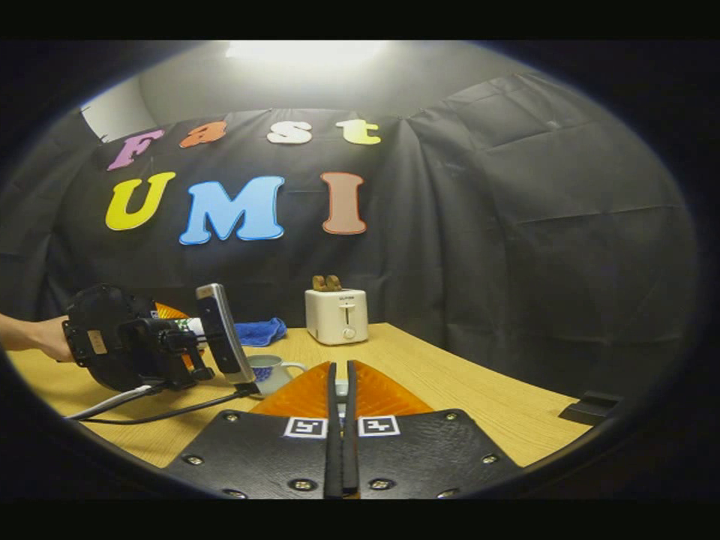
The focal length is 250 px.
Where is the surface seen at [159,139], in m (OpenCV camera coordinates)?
(-0.957, -0.767, 0.701)

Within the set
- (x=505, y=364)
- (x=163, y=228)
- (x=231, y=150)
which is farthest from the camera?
(x=231, y=150)

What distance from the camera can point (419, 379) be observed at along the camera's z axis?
327mm

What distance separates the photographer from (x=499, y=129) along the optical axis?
21.33 inches

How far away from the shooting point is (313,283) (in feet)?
2.302

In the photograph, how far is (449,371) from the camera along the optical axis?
342mm

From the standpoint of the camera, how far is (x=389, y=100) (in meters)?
1.106

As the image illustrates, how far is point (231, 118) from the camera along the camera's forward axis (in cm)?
85.8

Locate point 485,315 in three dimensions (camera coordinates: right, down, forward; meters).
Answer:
(0.356, 0.139, 0.597)

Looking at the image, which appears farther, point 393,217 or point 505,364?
point 393,217

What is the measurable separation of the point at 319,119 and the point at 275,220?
712 mm

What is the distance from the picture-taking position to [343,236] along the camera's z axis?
79.4 cm

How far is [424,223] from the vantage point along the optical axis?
2.636ft

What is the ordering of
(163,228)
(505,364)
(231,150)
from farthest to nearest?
(231,150)
(163,228)
(505,364)

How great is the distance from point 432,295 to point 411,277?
102 mm

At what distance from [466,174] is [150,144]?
141.2 centimetres

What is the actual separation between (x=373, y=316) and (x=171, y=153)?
1172mm

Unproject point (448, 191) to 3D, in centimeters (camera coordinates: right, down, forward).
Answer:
(30.9, -30.1, 74.5)

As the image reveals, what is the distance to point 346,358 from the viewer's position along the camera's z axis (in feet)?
1.453

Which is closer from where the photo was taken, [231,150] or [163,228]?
[163,228]

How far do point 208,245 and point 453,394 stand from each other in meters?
0.790

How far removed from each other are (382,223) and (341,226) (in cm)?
15.4
